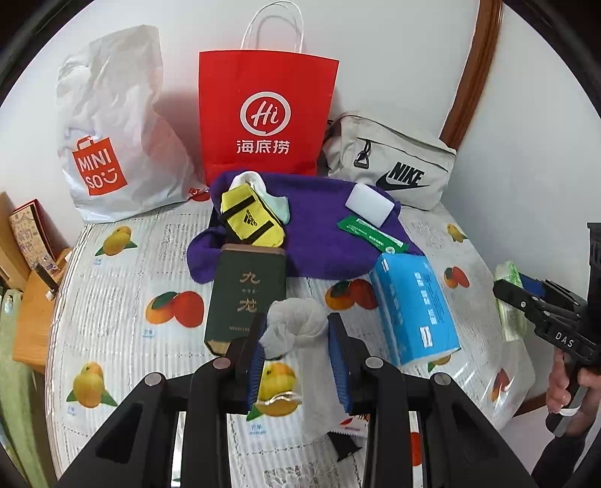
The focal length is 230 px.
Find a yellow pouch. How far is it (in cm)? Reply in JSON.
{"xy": [245, 214], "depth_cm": 31.9}
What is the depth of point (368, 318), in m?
0.30
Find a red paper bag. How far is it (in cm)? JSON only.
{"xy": [263, 102], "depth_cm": 31.1}
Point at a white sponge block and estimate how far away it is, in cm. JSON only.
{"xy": [366, 202], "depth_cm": 40.0}
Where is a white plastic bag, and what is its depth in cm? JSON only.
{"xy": [126, 163], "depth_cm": 24.1}
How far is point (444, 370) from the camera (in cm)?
26.0
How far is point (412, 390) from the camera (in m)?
0.06
